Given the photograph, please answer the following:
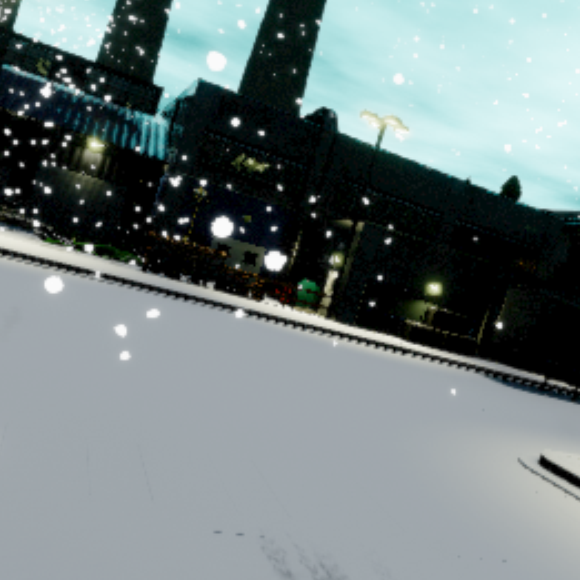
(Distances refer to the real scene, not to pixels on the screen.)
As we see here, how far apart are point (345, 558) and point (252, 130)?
34907mm

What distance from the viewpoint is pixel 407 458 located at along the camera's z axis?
37.9 ft

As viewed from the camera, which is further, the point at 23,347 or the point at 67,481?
the point at 23,347

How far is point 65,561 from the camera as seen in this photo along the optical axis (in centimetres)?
572

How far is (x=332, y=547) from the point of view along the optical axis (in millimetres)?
7095

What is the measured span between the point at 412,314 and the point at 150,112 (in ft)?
77.7

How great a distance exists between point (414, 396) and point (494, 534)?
10003mm

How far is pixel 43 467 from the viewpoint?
24.6 feet

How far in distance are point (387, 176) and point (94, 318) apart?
27743 millimetres

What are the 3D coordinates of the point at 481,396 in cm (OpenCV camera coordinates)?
(632, 352, 2249)

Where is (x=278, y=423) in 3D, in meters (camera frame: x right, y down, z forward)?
(-0.09, 2.19, 11.82)

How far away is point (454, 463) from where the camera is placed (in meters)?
12.1

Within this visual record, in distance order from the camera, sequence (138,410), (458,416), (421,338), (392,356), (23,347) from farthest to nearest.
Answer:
(421,338), (392,356), (458,416), (23,347), (138,410)

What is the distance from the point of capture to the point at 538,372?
36.1 m

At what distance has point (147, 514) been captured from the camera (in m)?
6.95

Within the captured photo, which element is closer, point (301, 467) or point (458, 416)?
point (301, 467)

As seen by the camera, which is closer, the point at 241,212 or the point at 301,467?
the point at 301,467

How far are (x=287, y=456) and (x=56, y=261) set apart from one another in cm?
1815

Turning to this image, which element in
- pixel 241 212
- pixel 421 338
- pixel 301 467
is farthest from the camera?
pixel 241 212

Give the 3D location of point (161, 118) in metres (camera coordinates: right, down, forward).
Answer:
(-7.99, -11.22, 49.09)

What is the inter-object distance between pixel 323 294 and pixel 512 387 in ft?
33.5

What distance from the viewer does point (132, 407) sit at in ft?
34.6

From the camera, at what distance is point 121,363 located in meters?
13.4
